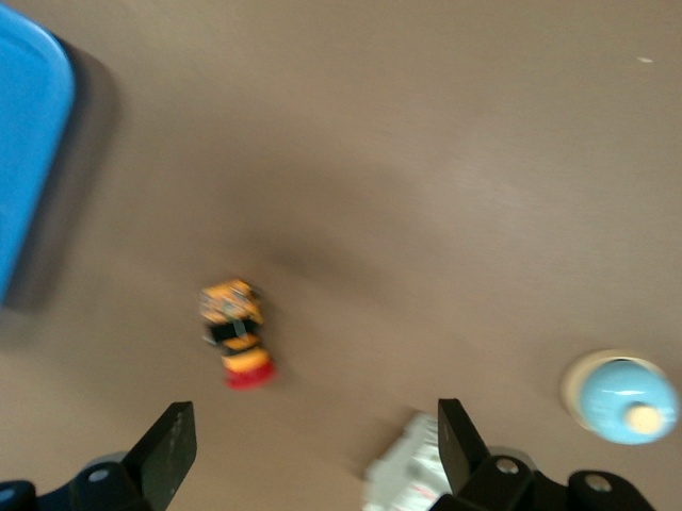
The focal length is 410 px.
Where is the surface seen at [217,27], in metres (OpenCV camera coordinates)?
(-0.088, -0.161, 0.286)

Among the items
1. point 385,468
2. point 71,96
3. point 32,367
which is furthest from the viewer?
point 32,367

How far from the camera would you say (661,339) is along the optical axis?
0.972 ft

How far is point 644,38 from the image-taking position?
0.26 metres

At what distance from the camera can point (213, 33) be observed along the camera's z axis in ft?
0.94

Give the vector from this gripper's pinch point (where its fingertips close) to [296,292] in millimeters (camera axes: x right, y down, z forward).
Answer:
(-25, -33, 153)

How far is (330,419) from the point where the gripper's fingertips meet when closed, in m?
0.19

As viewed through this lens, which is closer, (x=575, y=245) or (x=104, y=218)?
(x=575, y=245)

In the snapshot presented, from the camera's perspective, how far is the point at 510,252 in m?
0.29

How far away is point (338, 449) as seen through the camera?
0.34m

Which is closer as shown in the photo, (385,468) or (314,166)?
(314,166)

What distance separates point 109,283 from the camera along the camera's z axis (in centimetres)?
33.2

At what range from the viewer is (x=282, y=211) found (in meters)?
0.31

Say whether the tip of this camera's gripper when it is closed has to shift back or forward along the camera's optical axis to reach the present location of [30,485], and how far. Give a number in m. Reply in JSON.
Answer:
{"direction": "back", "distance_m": 0.064}

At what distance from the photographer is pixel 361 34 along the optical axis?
27.8 centimetres

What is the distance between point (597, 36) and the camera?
264 millimetres

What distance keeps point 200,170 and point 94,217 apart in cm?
9.7

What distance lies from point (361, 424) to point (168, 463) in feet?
0.75

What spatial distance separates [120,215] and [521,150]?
0.988 ft

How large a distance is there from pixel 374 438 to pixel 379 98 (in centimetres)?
26.1

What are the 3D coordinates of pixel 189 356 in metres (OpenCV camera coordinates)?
(-0.126, 0.081, 0.337)

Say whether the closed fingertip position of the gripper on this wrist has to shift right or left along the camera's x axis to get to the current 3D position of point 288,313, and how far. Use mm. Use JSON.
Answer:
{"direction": "left", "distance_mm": 32}

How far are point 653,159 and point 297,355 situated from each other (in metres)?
0.29

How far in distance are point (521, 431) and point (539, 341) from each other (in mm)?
76

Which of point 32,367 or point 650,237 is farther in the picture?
point 32,367

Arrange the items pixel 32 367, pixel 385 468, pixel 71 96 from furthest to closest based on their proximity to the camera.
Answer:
pixel 32 367 > pixel 385 468 > pixel 71 96

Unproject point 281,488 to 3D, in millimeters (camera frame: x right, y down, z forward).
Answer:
(-53, 199, 352)
